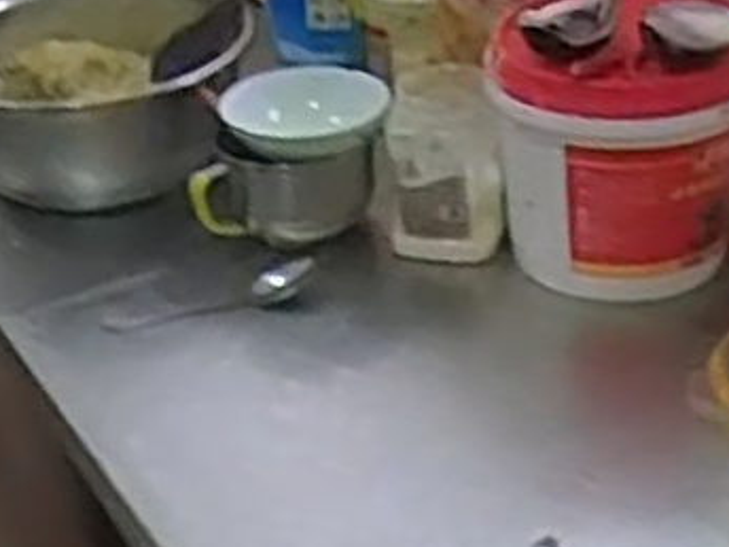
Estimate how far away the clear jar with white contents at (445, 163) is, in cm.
127.6
